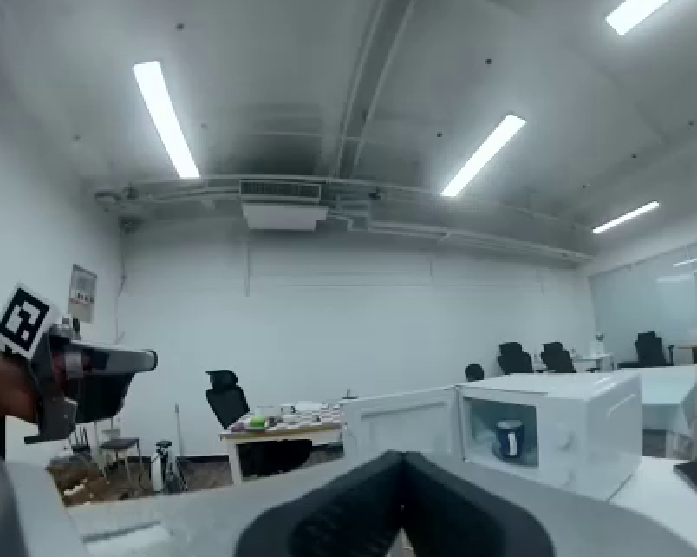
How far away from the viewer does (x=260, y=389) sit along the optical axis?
3211 mm

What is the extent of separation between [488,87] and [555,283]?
4258mm

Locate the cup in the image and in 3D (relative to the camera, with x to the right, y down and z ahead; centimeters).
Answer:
(507, 441), at (42.1, 44.0, 53.6)

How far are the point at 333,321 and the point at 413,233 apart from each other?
1.687m

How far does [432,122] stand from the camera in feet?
9.578

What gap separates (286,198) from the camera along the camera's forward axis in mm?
3103

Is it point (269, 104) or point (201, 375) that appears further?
point (201, 375)

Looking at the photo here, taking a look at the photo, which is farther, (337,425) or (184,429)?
(184,429)

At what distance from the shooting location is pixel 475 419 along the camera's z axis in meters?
0.691

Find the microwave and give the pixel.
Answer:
[611, 422]

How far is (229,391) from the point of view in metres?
2.191

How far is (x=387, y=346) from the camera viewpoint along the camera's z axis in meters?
3.596

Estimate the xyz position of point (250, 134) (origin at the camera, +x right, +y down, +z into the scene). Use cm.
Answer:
(-114.6, -164.3, 288.9)

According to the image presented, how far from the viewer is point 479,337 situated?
12.597 feet

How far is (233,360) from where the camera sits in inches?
129.10

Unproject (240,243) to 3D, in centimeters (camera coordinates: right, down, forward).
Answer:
(-153.6, -50.8, 374.2)

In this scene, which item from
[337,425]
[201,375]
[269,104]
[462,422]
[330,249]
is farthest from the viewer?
[330,249]

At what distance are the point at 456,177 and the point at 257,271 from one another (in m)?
2.775

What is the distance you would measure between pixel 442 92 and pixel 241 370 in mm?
4050
